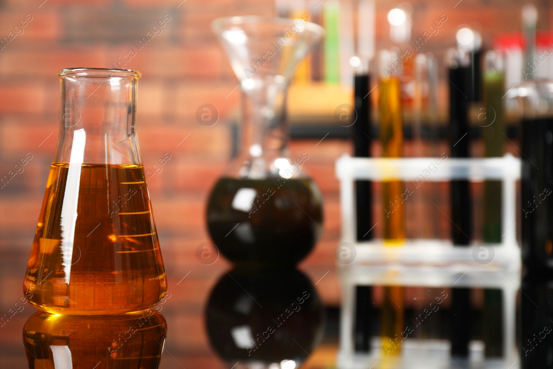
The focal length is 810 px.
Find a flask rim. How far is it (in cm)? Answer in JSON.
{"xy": [98, 73], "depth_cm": 43.4}
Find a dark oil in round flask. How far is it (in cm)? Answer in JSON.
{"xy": [265, 219], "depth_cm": 57.2}
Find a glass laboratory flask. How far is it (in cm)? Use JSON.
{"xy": [261, 161], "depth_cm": 59.8}
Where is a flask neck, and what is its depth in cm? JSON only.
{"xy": [262, 129], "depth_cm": 60.2}
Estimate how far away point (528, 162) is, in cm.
58.2
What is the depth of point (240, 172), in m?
0.598
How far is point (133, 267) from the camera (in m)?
0.429
